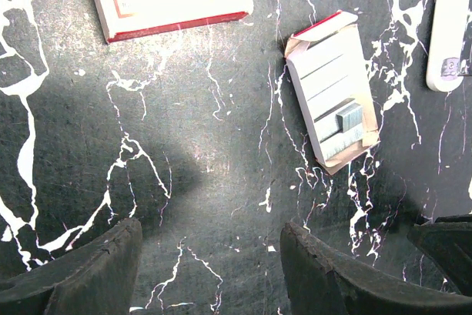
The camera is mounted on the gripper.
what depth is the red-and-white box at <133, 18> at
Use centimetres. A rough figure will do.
14 cm
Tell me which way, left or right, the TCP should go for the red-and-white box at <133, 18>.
left
